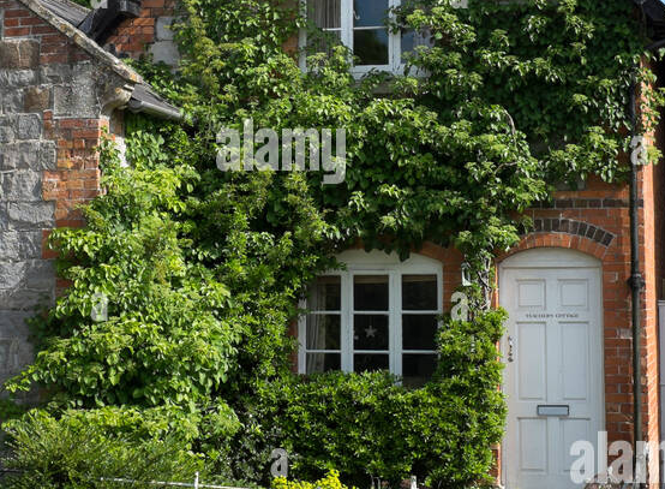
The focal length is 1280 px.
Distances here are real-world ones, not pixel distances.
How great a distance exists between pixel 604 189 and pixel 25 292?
18.1 ft

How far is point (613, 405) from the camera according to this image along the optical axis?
1222 cm

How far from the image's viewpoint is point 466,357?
12.0 m

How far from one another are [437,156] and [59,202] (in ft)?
11.9

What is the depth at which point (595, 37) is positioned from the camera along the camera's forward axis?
12240mm

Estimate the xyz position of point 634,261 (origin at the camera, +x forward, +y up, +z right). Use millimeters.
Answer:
(12189, -155, 2839)

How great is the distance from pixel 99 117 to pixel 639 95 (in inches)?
201

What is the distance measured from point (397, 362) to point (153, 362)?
2788 millimetres

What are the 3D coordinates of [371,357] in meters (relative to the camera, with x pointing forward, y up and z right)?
(12.74, -1.12, 0.38)

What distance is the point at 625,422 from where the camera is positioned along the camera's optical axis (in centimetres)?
1217

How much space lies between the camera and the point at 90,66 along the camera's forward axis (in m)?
11.4

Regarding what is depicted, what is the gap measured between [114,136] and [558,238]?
434 centimetres

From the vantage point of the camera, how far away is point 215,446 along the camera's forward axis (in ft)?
39.1

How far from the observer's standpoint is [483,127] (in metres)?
12.3

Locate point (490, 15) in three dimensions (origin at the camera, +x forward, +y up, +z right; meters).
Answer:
(12.62, 2.26, 1.55)

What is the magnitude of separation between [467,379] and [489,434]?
1.76 ft

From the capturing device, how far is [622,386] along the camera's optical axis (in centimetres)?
1218

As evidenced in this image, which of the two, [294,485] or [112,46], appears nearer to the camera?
[294,485]

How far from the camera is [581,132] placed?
483 inches
